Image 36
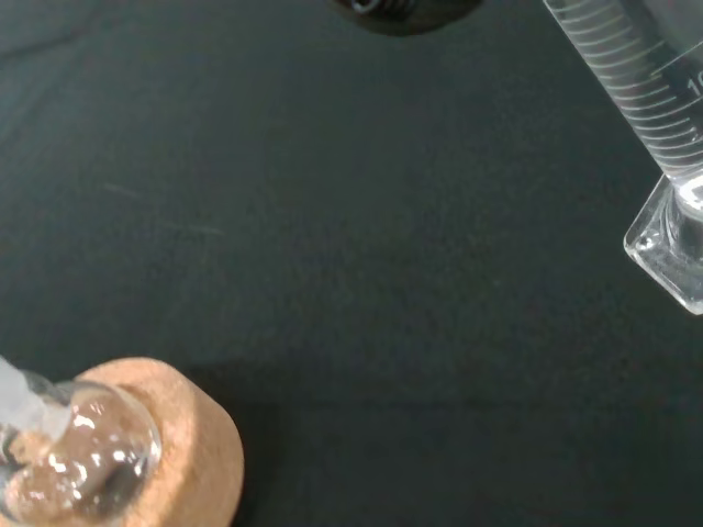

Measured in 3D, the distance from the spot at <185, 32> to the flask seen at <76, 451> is 14.3 inches.
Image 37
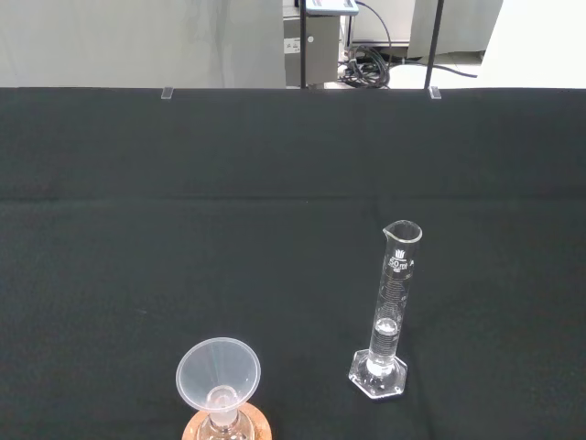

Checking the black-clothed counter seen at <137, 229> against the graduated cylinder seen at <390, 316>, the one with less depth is the graduated cylinder.
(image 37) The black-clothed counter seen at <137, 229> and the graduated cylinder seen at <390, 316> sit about 15.1 inches from each other.
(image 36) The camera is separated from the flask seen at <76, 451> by 7.8 inches.
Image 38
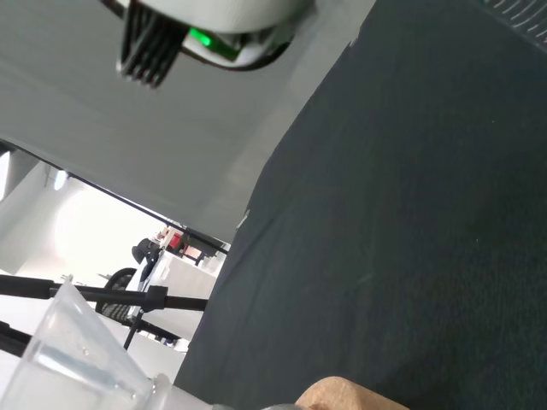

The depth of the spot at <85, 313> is 6.5 inches.
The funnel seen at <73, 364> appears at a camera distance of 6.3 inches.
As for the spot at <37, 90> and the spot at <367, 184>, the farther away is the spot at <37, 90>.
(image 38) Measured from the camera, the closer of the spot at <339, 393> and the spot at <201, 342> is the spot at <339, 393>.
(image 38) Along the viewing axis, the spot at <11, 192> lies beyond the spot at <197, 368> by 233.3 inches.
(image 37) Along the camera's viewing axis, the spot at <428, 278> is 27.3 inches out.
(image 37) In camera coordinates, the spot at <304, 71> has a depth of 85.9 inches.
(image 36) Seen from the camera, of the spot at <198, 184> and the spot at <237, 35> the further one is the spot at <237, 35>.
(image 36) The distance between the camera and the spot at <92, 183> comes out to 15.5 inches.
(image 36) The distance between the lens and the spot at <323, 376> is 9.4 inches.
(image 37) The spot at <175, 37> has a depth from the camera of 78.3 inches.
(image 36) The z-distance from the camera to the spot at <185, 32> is 19.0 inches.
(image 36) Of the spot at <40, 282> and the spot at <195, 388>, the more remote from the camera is the spot at <40, 282>.
